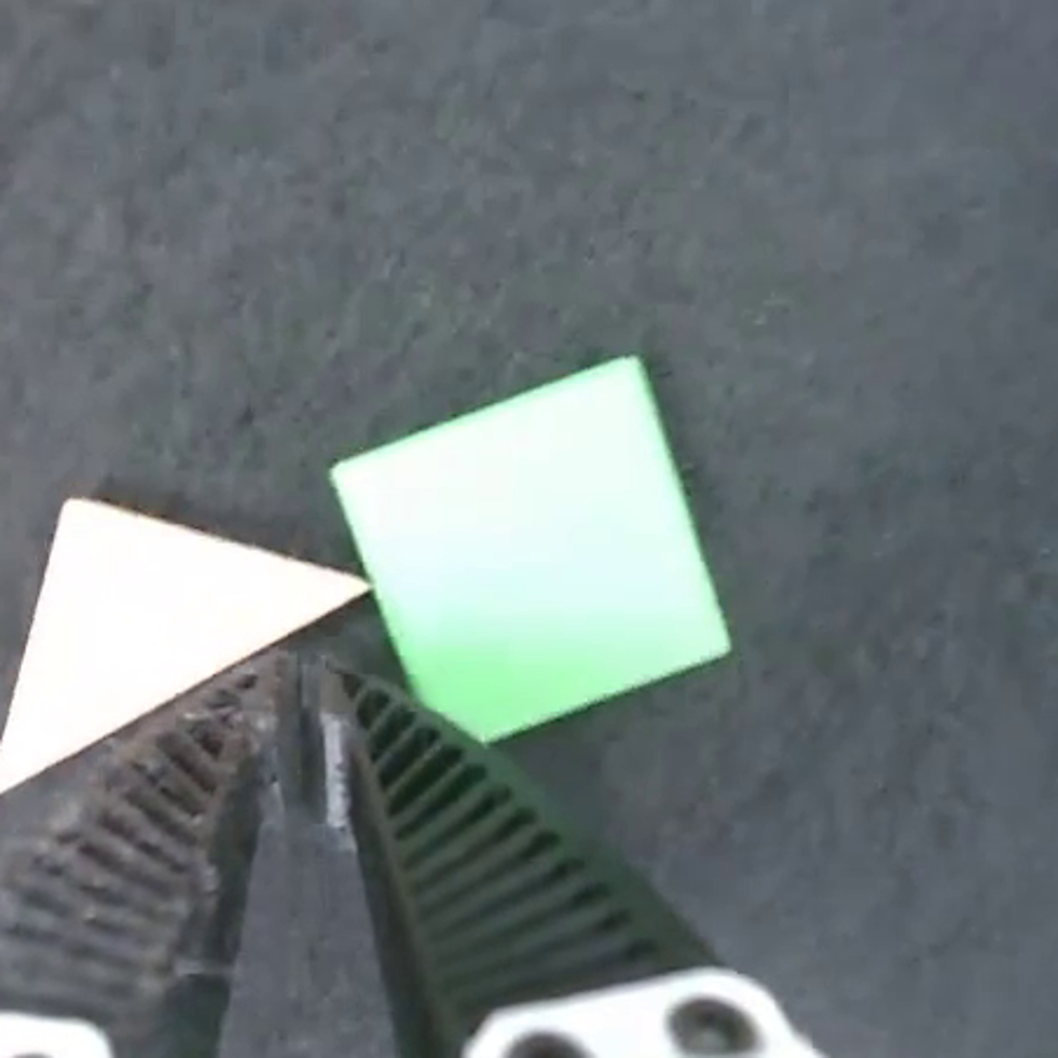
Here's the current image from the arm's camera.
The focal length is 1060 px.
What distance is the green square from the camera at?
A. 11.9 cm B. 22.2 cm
A
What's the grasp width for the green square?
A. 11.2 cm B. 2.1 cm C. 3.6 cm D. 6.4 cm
C
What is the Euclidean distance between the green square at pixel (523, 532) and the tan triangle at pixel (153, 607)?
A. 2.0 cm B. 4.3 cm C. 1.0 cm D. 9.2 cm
B
